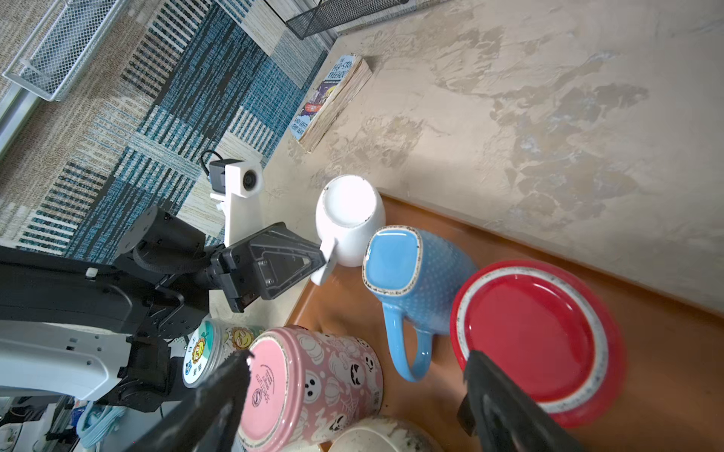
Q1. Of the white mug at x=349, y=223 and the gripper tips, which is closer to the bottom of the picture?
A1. the gripper tips

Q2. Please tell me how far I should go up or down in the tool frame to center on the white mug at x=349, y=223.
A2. 2.0 cm down

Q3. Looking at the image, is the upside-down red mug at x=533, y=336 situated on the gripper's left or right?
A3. right

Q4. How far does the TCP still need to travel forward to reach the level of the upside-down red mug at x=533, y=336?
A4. approximately 3.5 cm

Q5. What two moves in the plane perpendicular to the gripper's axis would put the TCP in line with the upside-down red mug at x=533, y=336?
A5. 9.7 cm right, then 2.7 cm down

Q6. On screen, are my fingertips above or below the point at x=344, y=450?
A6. above

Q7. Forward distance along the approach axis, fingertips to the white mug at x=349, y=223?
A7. approximately 15.1 cm

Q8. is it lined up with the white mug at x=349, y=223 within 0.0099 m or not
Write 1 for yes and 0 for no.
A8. 0

